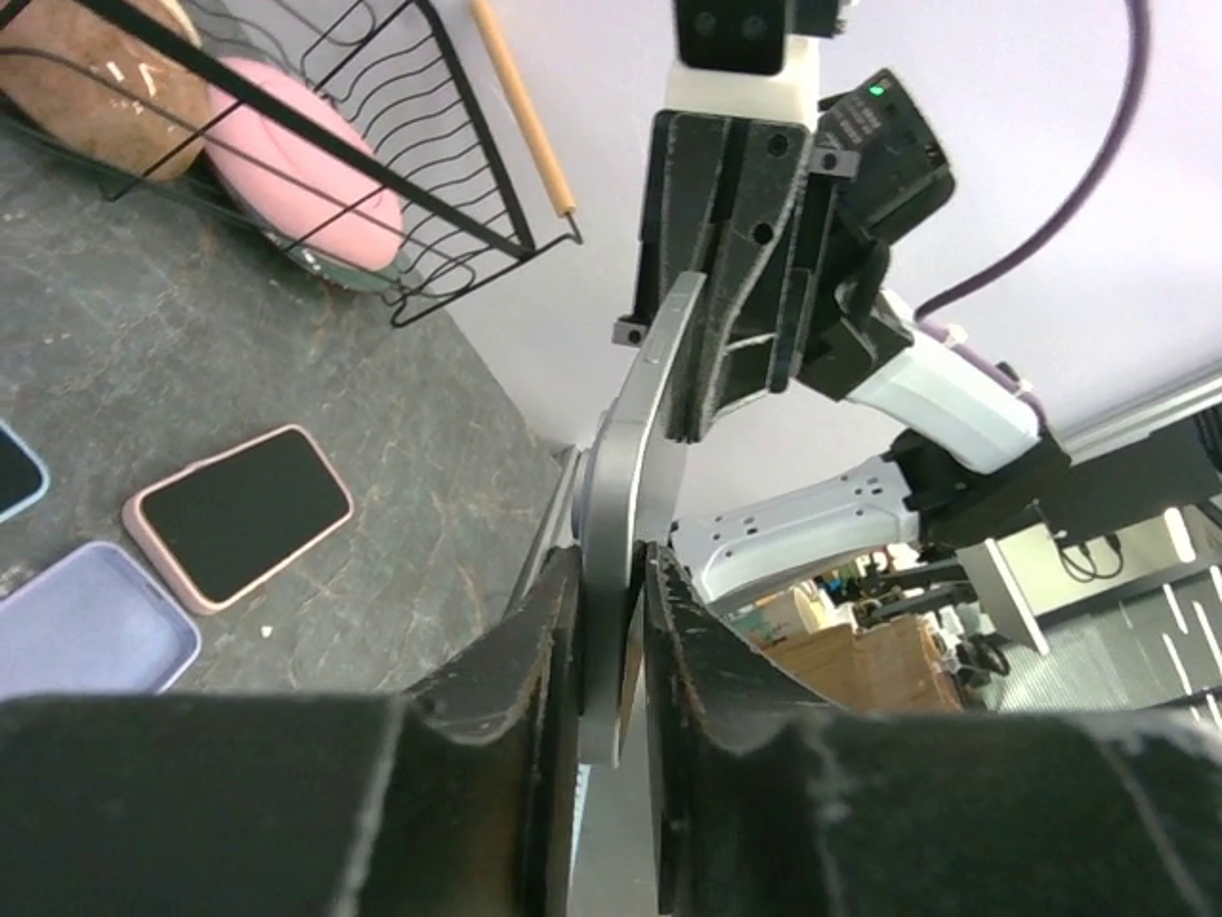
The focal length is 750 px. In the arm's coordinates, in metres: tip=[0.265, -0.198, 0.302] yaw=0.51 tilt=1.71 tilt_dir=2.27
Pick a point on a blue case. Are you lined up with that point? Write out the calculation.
Blue case: at (6, 514)
Where the gripper would land if it went straight down: left of the picture
Offset right in the picture ≈ -0.070 m, after correcting for the viewing angle (in raw pixels, the point is right of the landing spot)
Offset up in the picture ≈ 0.140 m
Picture right, in the arm's axes = (cos(yaw), sin(yaw)) = (cos(0.51), sin(0.51)) = (0.873, 0.488)
Picture up, in the arm's axes = (-sin(yaw), cos(yaw)) = (-0.488, 0.873)
Move = offset right × picture right + offset up × picture up = -0.070 × (0.873, 0.488) + 0.140 × (-0.488, 0.873) = (-0.129, 0.088) m
New position = tip + move = (0.265, -0.198) + (-0.129, 0.088) = (0.136, -0.110) m
Length of the move = √((-0.129)² + 0.088²) = 0.156 m
Lined up (within 0.02 m)? 0.156 ≥ 0.02, so no
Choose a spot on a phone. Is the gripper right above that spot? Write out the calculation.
Phone: at (218, 526)
Where the gripper would land if it went straight down: left of the picture
Offset right in the picture ≈ 0.010 m
Offset up in the picture ≈ 0.208 m
Picture right, in the arm's axes = (cos(yaw), sin(yaw)) = (cos(0.51), sin(0.51)) = (0.873, 0.488)
Picture up, in the arm's axes = (-sin(yaw), cos(yaw)) = (-0.488, 0.873)
Move = offset right × picture right + offset up × picture up = 0.010 × (0.873, 0.488) + 0.208 × (-0.488, 0.873) = (-0.093, 0.186) m
New position = tip + move = (0.265, -0.198) + (-0.093, 0.186) = (0.172, -0.012) m
Length of the move = √((-0.093)² + 0.186²) = 0.208 m
Lined up (within 0.02 m)? 0.208 ≥ 0.02, so no
